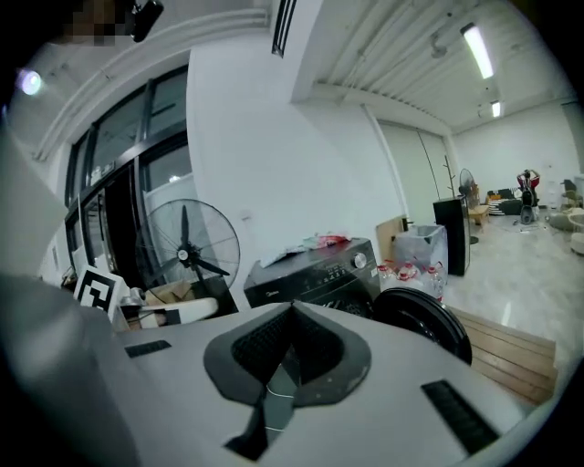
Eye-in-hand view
Please tell me whether the spot at pixel (374, 180) or the spot at pixel (227, 181) is farther from the camera.
Answer:
the spot at pixel (374, 180)
What's the range from the camera to the spot at pixel (297, 165)? (in mm)
Answer:
1252 mm
Find the distance between the spot at pixel (411, 162) and the camera. (in mm)
Answer:
1807 mm
Which is more close to camera, the spot at pixel (247, 262) or the spot at pixel (173, 270)?
Answer:
the spot at pixel (173, 270)
Not the pixel distance, the real one: how far is the spot at pixel (374, 180) from the spot at pixel (227, 181)? (in mm)
Answer:
1608 mm
Checking: how far is the spot at pixel (232, 195) from my camera right now? (in mm)
Answer:
1135 mm
For the log: distance between the spot at pixel (411, 162) and the spot at pixel (232, 195)? (in mm)
Answer:
2834 mm
